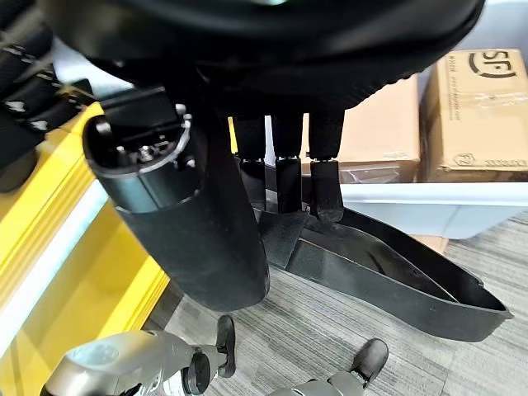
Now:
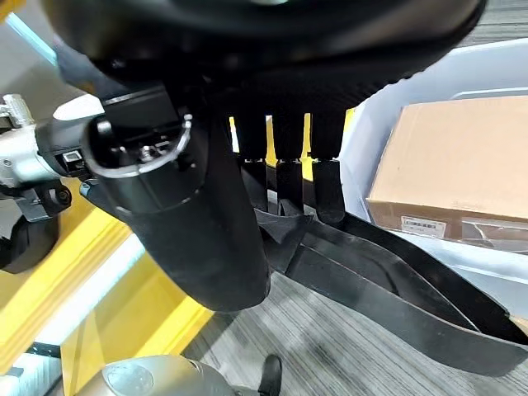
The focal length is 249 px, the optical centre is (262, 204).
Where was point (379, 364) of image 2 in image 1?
[308, 295]
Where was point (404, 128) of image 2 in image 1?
hidden
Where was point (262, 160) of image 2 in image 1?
on the gripper
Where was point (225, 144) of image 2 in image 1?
on the gripper
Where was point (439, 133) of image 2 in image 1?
hidden
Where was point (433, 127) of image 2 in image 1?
hidden
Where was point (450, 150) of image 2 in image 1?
hidden
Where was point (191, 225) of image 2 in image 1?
on the gripper
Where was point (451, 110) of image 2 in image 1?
hidden
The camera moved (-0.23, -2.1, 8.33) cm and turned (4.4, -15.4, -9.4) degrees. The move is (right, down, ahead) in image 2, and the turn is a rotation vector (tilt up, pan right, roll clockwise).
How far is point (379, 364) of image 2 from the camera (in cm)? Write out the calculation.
In image 1: (308, 295)
Lens distortion: small
Without the rotation = (308, 295) rotated by (-4.4, 15.4, 9.4) degrees = (366, 339)
Parallax in y = 339 - 364 = -25 px
Pixels from centre = 339 - 204 = 135 px
Depth = (focal length · move down - pixels from centre · move ahead) / parallax = (249 · (-2.1) - 135 · 8.33) / (-25) = (-522.9 - 1124.55) / (-25) = -1647.45 / (-25) = 65.9 cm
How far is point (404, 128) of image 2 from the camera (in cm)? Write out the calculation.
In image 1: hidden, so can't triangulate
Depth ≈ 51.7 cm
